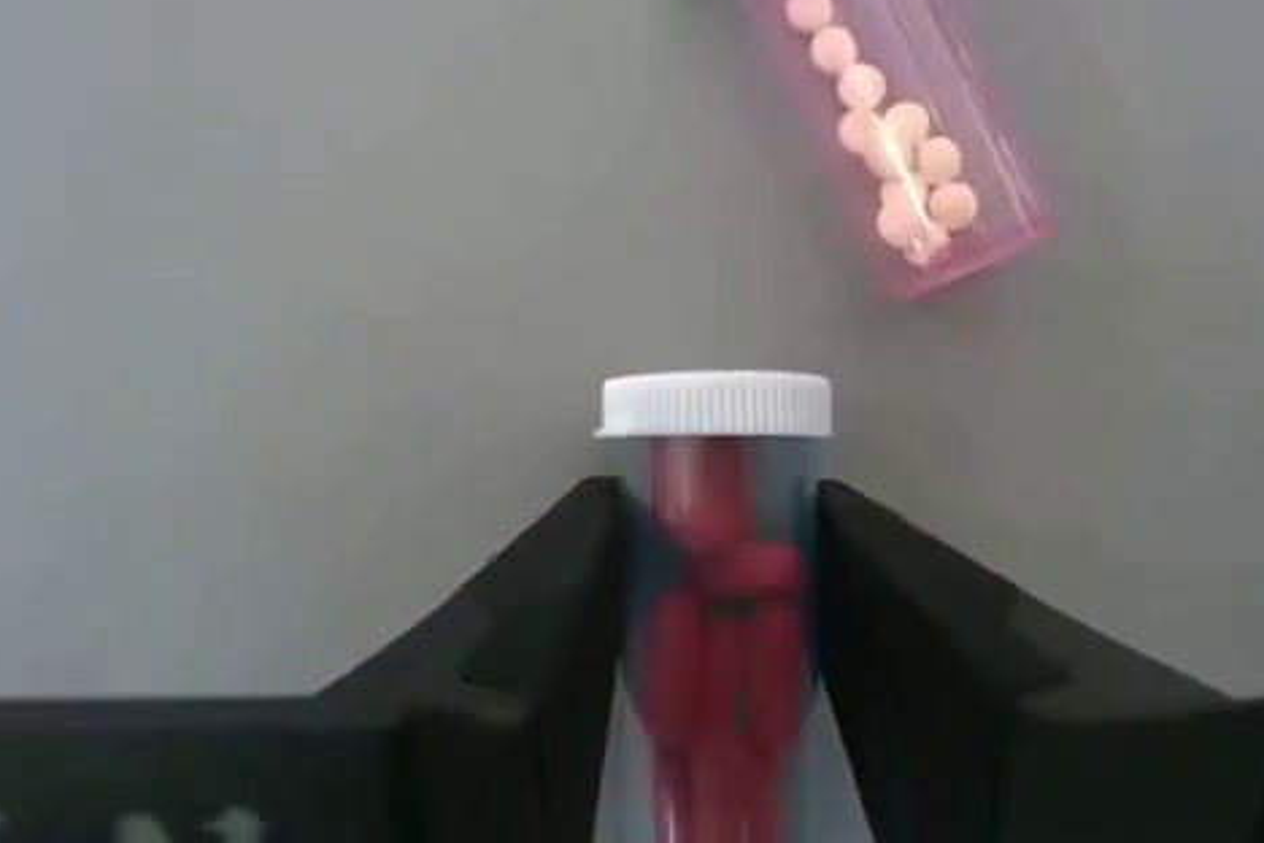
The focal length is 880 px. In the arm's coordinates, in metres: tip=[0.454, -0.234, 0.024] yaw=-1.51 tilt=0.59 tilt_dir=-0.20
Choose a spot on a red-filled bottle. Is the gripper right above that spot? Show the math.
Red-filled bottle: pixel (714, 579)
Going straight down, the gripper lands at: (715, 517)
Error right in the picture ≈ -0.004 m
Error up in the picture ≈ -0.007 m
Picture right, in the arm's axes = (cos(yaw), sin(yaw)) = (cos(-1.51), sin(-1.51)) = (0.061, -0.998)
Picture up, in the arm's axes = (-sin(yaw), cos(yaw)) = (0.998, 0.061)
Move = error right * picture right + error up * picture up = -0.004 * (0.061, -0.998) + (-0.007) * (0.998, 0.061) = (-0.007, 0.004) m
Goal = tip + move = (0.454, -0.234) + (-0.007, 0.004) = (0.447, -0.230) m
Length of the move = sqrt((-0.007)^2 + 0.004^2) = 0.008 m
Lined up (within 0.02 m)? 0.008 < 0.02, so yes
